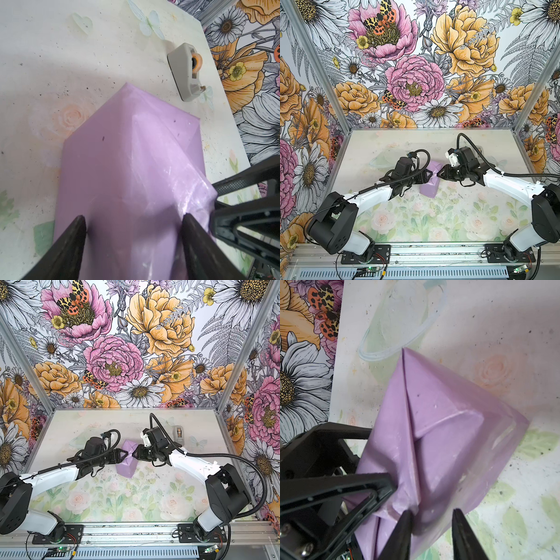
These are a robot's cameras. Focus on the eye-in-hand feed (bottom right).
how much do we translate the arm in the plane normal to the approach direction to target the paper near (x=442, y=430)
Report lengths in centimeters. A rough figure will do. 1 cm to the right and 5 cm up to line up with the paper near (x=442, y=430).
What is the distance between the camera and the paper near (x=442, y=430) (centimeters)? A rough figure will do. The depth is 8 cm.
